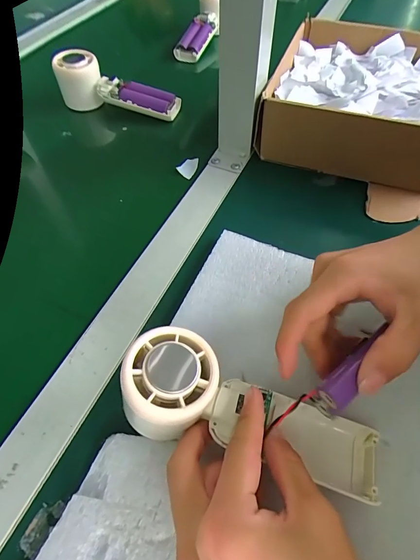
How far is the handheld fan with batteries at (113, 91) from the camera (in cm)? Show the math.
Endpoints: (52, 57), (174, 119)
Physical size ≈ 18.4 cm
Size in pixels = sqrt((174 - 52)^2 + (119 - 57)^2) = 137 px
Focal length ≈ 340 px
Depth = focal length * physical size / size in pixels = 340 * 18.4 / 137 = 45.7 cm
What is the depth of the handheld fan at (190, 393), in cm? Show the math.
Endpoints: (122, 362), (379, 439)
Physical size ≈ 16.2 cm
Size in pixels = sqrt((379 - 122)^2 + (439 - 362)^2) = 268 px
Depth = focal length * physical size / size in pixels = 340 * 16.2 / 268 = 20.6 cm
